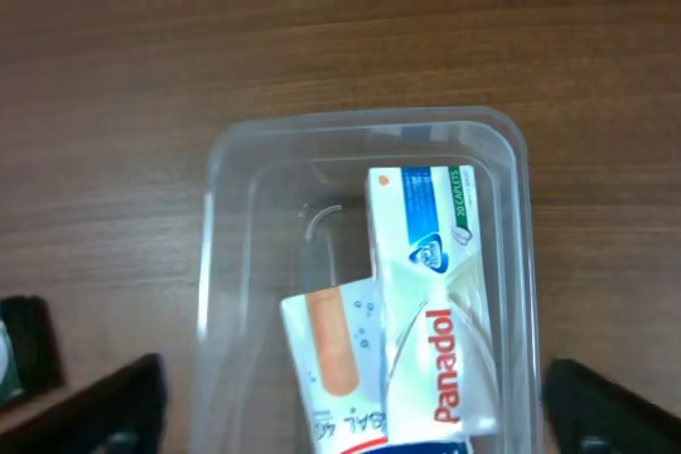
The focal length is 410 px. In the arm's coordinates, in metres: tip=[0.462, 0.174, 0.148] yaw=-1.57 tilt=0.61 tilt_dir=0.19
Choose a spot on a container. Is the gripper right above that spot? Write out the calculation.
Container: at (291, 163)
Where the gripper would land: (391, 339)
Error right in the image ≈ -0.050 m
Error up in the image ≈ 0.083 m
Image right, in the arm's axes = (cos(yaw), sin(yaw)) = (cos(-1.57), sin(-1.57)) = (0.001, -1.000)
Image up, in the arm's axes = (-sin(yaw), cos(yaw)) = (1.000, 0.001)
Move = error right · image right + error up · image up = -0.050 · (0.001, -1.000) + 0.083 · (1.000, 0.001) = (0.083, 0.050) m
Goal = tip + move = (0.462, 0.174) + (0.083, 0.050) = (0.545, 0.224) m
Distance to move = √(0.083² + 0.050²) = 0.097 m
Lined up (within 0.02 m)? 0.097 ≥ 0.02, so no
